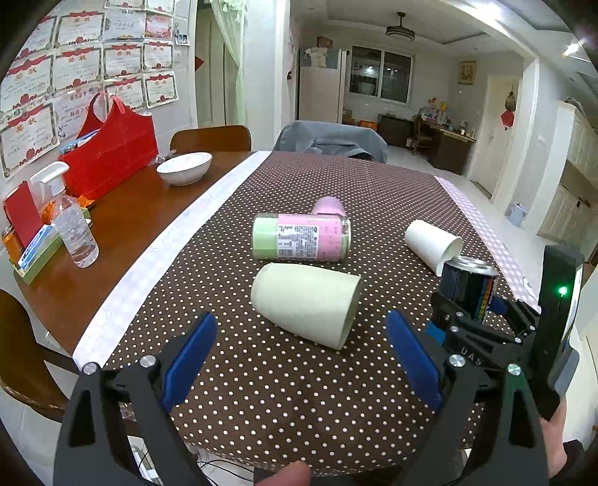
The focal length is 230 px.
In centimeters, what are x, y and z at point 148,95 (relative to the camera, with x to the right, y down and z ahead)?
(-78.5, -79.7, 78.4)

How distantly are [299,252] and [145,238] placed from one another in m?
0.30

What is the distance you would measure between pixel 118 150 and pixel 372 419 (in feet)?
3.13

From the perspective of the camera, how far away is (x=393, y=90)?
12.195 ft

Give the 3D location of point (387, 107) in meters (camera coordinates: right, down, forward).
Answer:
(1.846, -3.062, 3.983)

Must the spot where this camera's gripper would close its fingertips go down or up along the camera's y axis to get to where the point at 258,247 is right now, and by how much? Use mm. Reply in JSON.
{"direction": "up", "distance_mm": 39}

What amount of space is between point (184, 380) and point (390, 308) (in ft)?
0.87

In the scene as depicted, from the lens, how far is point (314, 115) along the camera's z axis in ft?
10.99

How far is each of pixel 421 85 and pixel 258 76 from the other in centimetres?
387.7

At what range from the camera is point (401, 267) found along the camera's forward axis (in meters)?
0.34

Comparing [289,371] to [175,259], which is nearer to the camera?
[289,371]

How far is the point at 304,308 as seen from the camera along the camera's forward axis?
205mm

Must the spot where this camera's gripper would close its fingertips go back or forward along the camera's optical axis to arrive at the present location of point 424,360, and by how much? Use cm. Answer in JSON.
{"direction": "back", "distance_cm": 5.7}

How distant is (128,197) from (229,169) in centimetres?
32.2

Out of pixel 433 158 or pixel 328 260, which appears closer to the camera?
pixel 328 260

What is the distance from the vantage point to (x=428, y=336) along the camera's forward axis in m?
0.08

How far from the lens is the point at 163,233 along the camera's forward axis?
1.254ft

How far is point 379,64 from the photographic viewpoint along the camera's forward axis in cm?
341.3

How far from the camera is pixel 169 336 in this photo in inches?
9.04

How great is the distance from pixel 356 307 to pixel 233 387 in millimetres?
169

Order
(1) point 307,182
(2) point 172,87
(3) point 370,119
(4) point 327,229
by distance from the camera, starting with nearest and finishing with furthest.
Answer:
(4) point 327,229
(1) point 307,182
(2) point 172,87
(3) point 370,119

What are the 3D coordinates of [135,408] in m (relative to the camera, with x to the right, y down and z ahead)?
(-0.050, 0.048, 0.043)

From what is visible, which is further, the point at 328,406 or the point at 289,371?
the point at 289,371

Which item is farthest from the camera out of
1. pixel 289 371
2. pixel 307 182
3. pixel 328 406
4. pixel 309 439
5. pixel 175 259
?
pixel 307 182

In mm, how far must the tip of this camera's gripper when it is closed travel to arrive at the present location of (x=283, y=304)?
88

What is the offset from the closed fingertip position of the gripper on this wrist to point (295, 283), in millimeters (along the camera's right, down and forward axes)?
(-5, -3, 88)

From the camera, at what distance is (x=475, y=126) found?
2650 mm
